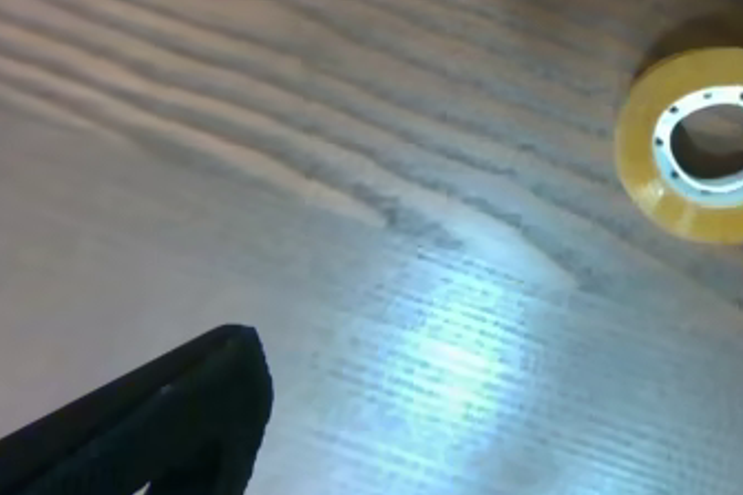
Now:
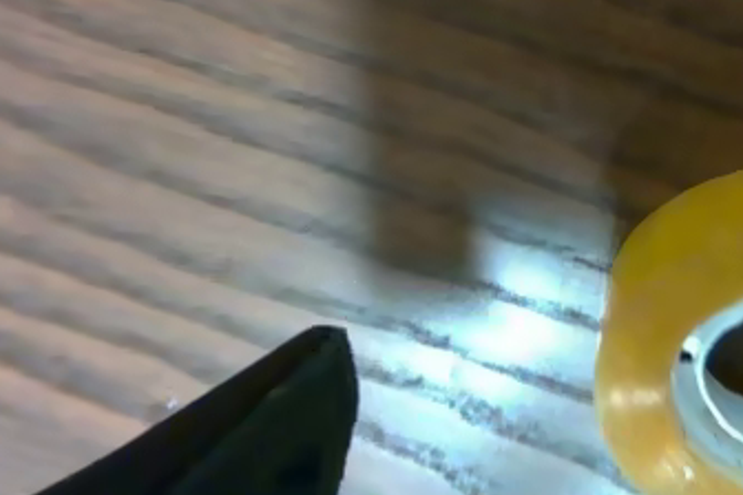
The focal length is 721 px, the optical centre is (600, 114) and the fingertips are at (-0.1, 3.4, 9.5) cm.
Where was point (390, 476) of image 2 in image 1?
[490, 231]
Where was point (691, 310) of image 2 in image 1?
[664, 100]
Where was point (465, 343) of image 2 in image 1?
[541, 148]
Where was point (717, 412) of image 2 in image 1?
[675, 164]
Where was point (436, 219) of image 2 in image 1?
[530, 74]
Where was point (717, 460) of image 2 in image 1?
[675, 188]
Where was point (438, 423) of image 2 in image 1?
[519, 196]
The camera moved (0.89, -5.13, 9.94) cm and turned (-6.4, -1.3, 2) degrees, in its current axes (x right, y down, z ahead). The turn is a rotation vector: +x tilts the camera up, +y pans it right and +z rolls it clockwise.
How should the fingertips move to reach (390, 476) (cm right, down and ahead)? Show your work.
In image 1: (490, 231)
Lens distortion: small
Corrected for the turn = (490, 231) rotated by (6.4, 1.3, -2) degrees = (511, 153)
Disparity in y = 153 − 476 = -323 px
Pixels from centre = 153 − 114 = 39 px
Depth = (focal length × move down − pixels from centre × move ahead) / disparity = (721 × (-5.13) − 39 × 9.94) / (-323) = (-3698.73 − 387.66) / (-323) = -4086.39 / (-323) = 12.7 cm
Right of the camera = (x − centre x) × depth / focal length = (390 − 600) × 12.7 / 721 = -3.7 cm
Down from the camera = (y − centre y) × depth / focal length = (476 − 114) × 12.7 / 721 = 6.4 cm
From the fingertips = (right, down, depth) − fingertips = (-3.7, 6.4, 12.7) − (-0.1, 3.4, 9.5) = (-3.6, 3.0, 3.2) cm
Between the fingers? no
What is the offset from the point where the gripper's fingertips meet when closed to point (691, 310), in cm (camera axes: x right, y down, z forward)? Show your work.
In image 1: (664, 100)
Lens distortion: small
Corrected for the turn = (664, 100) rotated by (6.4, 1.3, -2) degrees = (679, 16)
Disparity in y = 16 − 310 = -294 px
Pixels from centre = 16 − 114 = -98 px
Depth = (focal length × move down − pixels from centre × move ahead) / disparity = (721 × (-5.13) − (-98) × 9.94) / (-294) = (-3698.73 − (-974.12)) / (-294) = -2724.61 / (-294) = 9.3 cm
Right of the camera = (x − centre x) × depth / focal length = (691 − 600) × 9.3 / 721 = 1.2 cm
Down from the camera = (y − centre y) × depth / focal length = (310 − 114) × 9.3 / 721 = 2.5 cm
From the fingertips = (right, down, depth) − fingertips = (1.2, 2.5, 9.3) − (-0.1, 3.4, 9.5) = (1.3, -0.9, -0.2) cm
Between the fingers? yes
